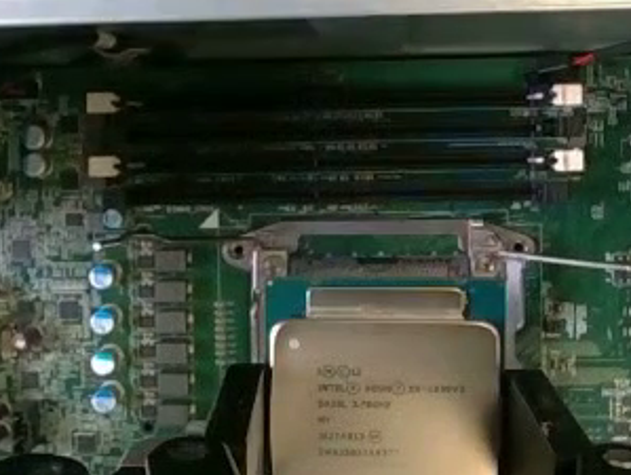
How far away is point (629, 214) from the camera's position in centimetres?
27.5

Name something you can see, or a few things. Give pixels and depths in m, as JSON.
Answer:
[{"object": "cpu", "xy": [385, 416], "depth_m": 0.143}, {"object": "socket", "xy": [376, 254], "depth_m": 0.279}]

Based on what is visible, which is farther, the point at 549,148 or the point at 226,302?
the point at 226,302

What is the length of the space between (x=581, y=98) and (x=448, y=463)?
0.17 metres

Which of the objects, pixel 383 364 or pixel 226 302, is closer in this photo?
pixel 383 364

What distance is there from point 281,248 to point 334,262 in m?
0.02

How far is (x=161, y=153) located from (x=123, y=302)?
0.05m

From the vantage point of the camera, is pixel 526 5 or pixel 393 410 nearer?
pixel 526 5

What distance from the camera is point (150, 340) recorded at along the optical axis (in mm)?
289

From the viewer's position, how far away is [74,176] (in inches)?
11.23

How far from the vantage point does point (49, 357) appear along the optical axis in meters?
0.29

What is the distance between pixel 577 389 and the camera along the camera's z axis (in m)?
0.28

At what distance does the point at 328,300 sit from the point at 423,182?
0.14m

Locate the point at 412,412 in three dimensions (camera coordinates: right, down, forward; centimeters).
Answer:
(1.6, 2.9, 14.3)

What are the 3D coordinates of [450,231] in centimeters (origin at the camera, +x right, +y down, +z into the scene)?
(4.5, -0.2, 27.6)

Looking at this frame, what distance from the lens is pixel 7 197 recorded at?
0.29 m

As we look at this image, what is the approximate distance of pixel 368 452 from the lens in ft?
0.47

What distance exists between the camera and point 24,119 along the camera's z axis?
28.5cm
